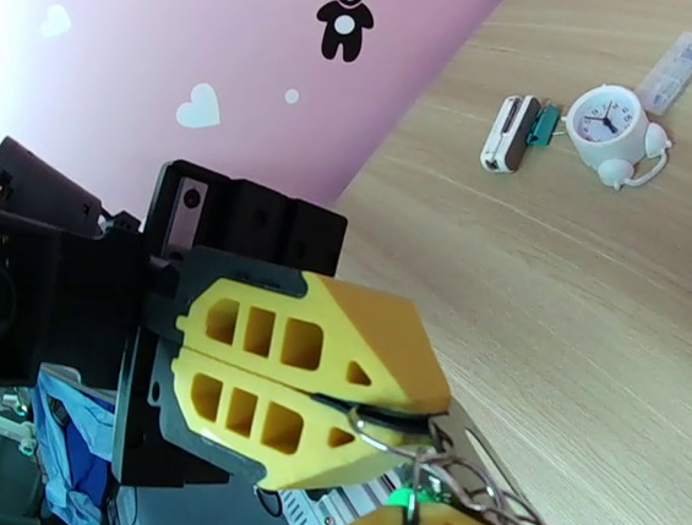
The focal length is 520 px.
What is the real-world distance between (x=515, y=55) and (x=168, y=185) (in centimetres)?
64.2

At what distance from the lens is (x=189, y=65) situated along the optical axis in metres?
0.685

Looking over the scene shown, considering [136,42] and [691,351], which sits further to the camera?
[136,42]

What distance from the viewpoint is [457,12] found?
812mm

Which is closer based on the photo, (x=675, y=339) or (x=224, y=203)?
(x=224, y=203)

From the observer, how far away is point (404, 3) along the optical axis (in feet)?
2.528

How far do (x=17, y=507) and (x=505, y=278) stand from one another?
314.0cm

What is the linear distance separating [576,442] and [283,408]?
0.343 metres

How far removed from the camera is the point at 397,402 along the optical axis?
0.099 meters

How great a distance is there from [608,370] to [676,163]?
0.706ft

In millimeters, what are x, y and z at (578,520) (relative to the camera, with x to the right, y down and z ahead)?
(176, 203, 333)

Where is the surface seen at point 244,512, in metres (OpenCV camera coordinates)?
(-0.139, 0.317, 0.595)

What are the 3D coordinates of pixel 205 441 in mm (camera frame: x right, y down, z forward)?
(-36, 44, 120)

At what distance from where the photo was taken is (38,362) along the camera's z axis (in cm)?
11.1

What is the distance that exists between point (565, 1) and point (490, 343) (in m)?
0.535

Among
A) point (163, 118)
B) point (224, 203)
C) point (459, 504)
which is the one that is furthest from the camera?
point (163, 118)

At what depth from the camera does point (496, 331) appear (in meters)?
0.478

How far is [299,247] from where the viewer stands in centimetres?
17.5

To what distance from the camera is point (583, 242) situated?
452mm

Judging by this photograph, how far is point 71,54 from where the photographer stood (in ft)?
1.978

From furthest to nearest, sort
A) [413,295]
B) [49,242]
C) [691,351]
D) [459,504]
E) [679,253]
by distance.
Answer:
[413,295]
[679,253]
[691,351]
[49,242]
[459,504]

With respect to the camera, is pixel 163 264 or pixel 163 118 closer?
pixel 163 264

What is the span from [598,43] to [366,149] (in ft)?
1.376
